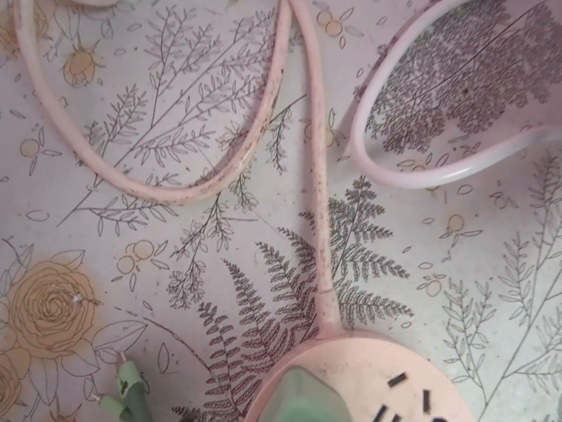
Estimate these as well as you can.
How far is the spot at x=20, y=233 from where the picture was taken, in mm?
Close to 183 mm.
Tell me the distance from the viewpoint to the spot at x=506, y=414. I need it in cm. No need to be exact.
That's 15 cm.
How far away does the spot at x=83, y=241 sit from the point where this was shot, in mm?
It's 180 mm away.
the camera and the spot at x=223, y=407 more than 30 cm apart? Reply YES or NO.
NO
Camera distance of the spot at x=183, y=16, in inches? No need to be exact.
Close to 8 in.
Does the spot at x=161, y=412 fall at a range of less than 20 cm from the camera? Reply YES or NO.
YES
